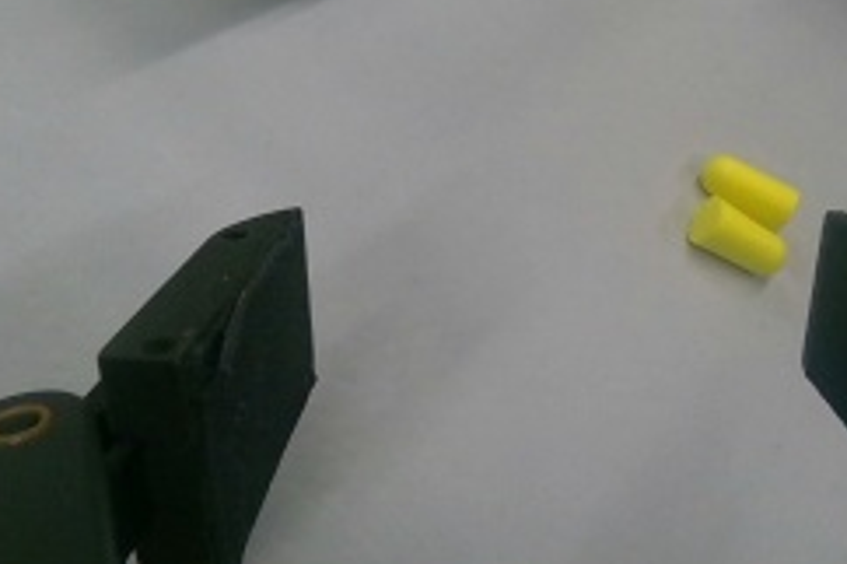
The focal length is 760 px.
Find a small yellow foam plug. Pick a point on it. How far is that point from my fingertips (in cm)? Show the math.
Where the fingertips would meet: pixel (550, 265), depth ≈ 11.2 cm
Small yellow foam plug: pixel (726, 232), depth ≈ 18.3 cm
Ahead = object depth − fingertip depth = 18.3 − 11.2 = 7.1 cm
Right of the fingertips ≈ 4.9 cm
Down from the fingertips ≈ -0.7 cm
Straight-line distance = √(ahead² + right² + down²) = √(7.1² + 4.9² + (-0.7)²) = 8.7 cm
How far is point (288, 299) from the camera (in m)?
0.091
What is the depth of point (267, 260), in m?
0.083
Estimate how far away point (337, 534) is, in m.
0.127
